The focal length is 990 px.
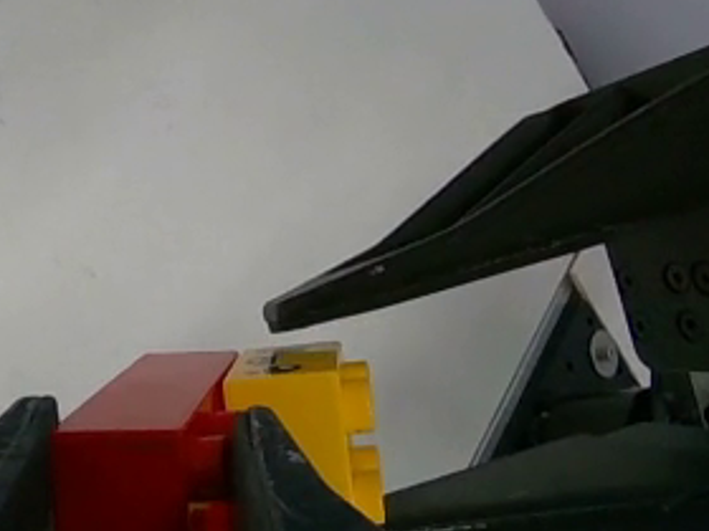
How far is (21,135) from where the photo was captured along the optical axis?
36.7 centimetres

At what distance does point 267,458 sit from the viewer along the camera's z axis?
11.7 cm

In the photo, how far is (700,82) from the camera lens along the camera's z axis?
0.158 metres

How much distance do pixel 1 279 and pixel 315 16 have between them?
0.235 meters

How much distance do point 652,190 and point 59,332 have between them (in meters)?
0.255

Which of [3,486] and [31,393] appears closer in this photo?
[3,486]

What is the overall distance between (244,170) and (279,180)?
2.2 cm

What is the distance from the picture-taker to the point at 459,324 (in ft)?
1.791

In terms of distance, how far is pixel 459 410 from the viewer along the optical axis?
53.1 centimetres

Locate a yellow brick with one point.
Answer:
[310,426]

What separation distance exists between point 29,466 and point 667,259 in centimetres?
14.2

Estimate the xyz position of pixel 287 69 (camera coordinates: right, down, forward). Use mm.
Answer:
(-33, -95, 486)

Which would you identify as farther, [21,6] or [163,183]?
[163,183]

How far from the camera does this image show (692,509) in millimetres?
168

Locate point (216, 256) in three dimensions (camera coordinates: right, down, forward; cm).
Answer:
(-6.0, -0.4, 42.8)

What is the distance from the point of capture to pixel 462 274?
0.175 meters

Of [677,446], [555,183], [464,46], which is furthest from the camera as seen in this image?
[464,46]

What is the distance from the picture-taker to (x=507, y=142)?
0.212m
